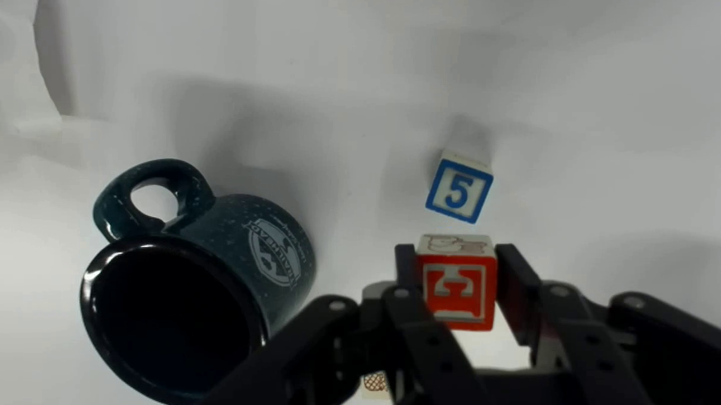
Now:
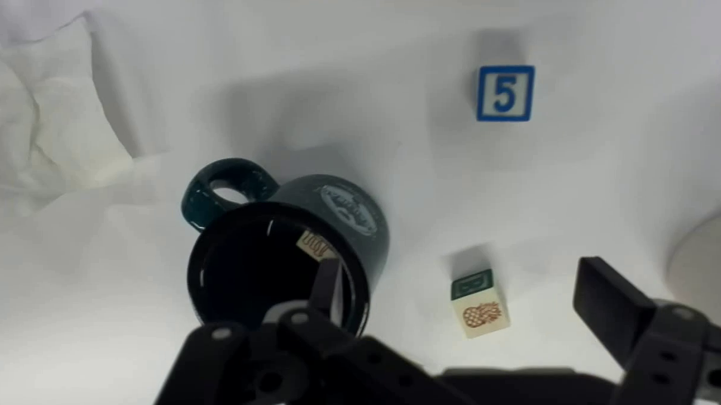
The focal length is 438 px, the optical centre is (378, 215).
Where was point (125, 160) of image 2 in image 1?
[52, 119]
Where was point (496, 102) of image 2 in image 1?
[448, 197]
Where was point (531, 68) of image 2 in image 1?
[490, 176]
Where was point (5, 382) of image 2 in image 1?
out of view
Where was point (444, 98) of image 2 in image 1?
[403, 166]
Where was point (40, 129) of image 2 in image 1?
out of view
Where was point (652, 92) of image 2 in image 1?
[596, 226]
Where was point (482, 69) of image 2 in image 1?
[443, 161]
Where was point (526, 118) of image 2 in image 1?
[473, 221]
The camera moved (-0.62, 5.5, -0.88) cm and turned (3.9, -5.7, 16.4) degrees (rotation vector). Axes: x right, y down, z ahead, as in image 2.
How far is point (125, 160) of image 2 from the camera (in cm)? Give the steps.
In image 1: (52, 119)
Lens distortion: small
With the camera's turn undone = (52, 119) rotated by (-3.9, 5.7, -16.4) degrees = (108, 237)
Shift in y = 237 - 160 = 77 px
Pixels from centre = 237 - 215 = 22 px
Depth = (focal length × move down - pixels from centre × move ahead) / shift = (438 × 5.5 - 22 × (-0.88)) / 77 = (2409 - (-19.36)) / 77 = 2428.36 / 77 = 31.5 cm
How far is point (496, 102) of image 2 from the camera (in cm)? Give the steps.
In image 1: (448, 197)
Lens distortion: small
With the camera's turn undone = (448, 197) rotated by (-3.9, 5.7, -16.4) degrees = (489, 201)
Shift in y = 201 - 102 = 99 px
Pixels from centre = 201 - 215 = -14 px
Depth = (focal length × move down - pixels from centre × move ahead) / shift = (438 × 5.5 - (-14) × (-0.88)) / 99 = (2409 - 12.32) / 99 = 2396.68 / 99 = 24.2 cm
